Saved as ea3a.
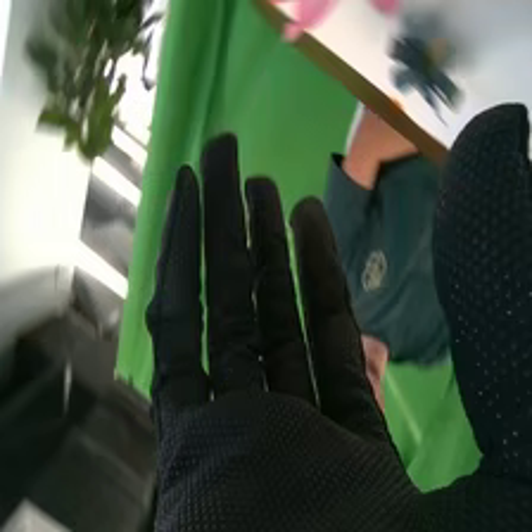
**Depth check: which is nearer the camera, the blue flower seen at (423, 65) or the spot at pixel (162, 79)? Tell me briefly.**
Looks like the blue flower seen at (423, 65).

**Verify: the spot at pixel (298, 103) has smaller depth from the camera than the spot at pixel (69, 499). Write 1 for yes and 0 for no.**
1

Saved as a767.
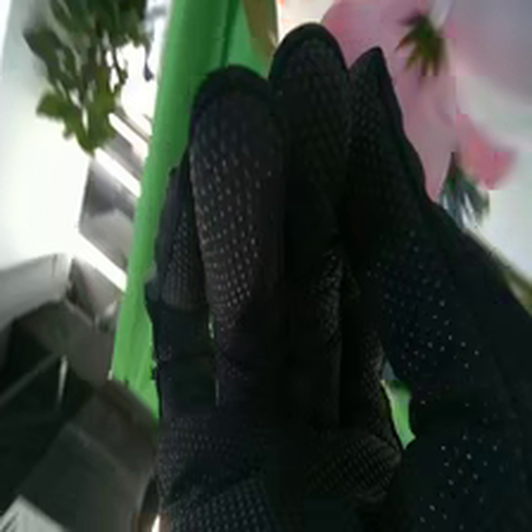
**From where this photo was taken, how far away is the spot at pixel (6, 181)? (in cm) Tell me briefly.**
It's about 200cm away.

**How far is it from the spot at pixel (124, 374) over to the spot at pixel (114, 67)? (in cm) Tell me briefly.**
Approximately 151cm.

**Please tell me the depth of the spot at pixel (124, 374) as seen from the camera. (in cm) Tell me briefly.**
The depth is 138cm.

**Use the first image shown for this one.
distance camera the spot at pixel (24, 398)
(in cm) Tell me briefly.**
Around 207cm.

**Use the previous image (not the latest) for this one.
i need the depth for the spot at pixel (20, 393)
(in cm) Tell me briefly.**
Depth: 225cm.

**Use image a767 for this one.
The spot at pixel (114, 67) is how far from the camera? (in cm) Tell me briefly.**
I'd estimate 214cm.

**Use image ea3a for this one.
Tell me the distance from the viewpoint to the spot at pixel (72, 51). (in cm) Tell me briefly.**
Looks like 196cm.

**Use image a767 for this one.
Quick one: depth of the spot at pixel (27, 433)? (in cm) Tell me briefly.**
It's about 191cm away.

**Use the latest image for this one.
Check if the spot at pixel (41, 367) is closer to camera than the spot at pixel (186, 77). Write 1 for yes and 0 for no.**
0

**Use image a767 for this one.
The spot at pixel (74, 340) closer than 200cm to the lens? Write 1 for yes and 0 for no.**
0

